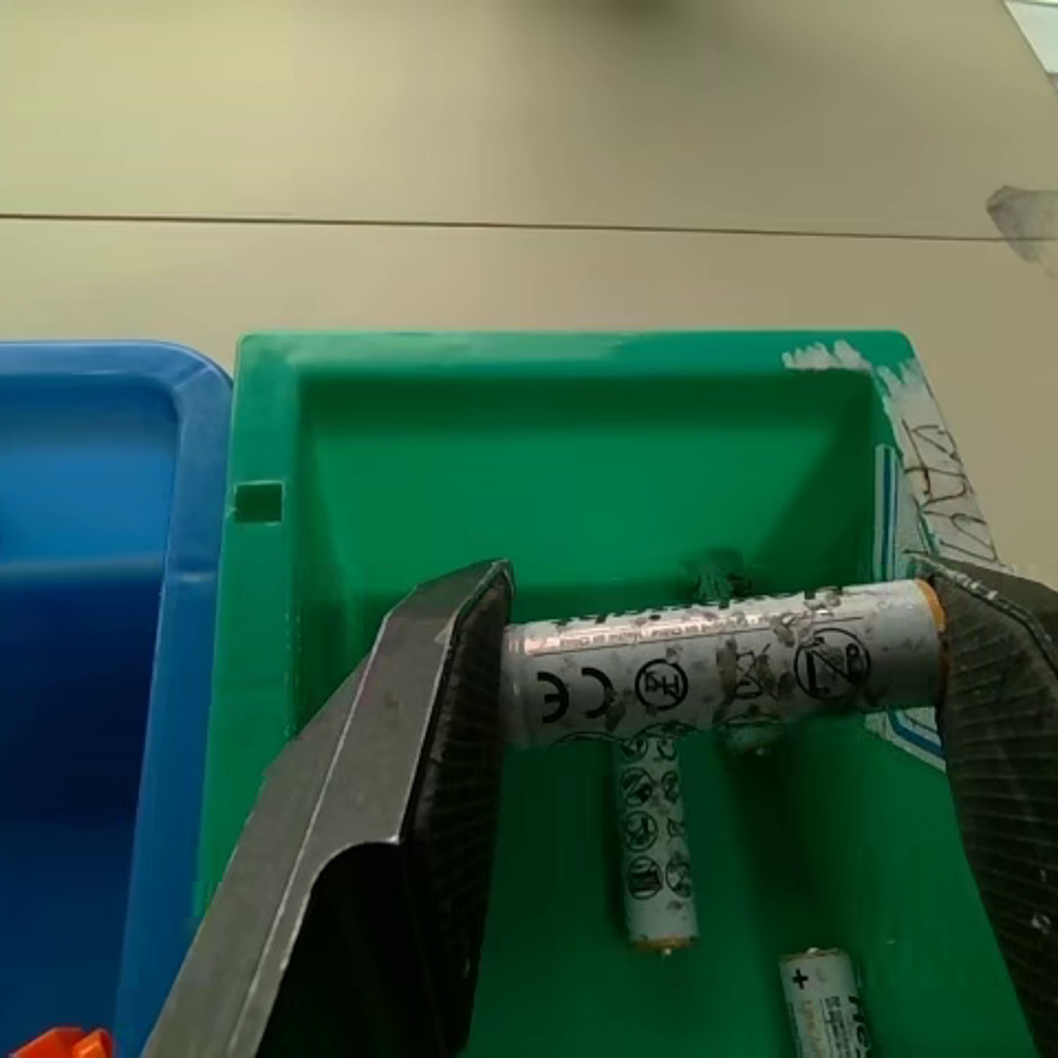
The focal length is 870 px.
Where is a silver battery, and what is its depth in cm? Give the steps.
Pixel: (836, 649)
Edge pixels: (503, 688), (937, 640)
Apparent size = √((937 - 503)² + (688 - 640)²) = 437 px
Real size ≈ 4.6 cm
Depth = focal length × real size / apparent size = 870 × 4.6 / 437 = 9.2 cm
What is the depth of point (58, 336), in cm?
23.4
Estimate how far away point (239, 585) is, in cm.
12.3
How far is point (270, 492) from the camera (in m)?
0.133
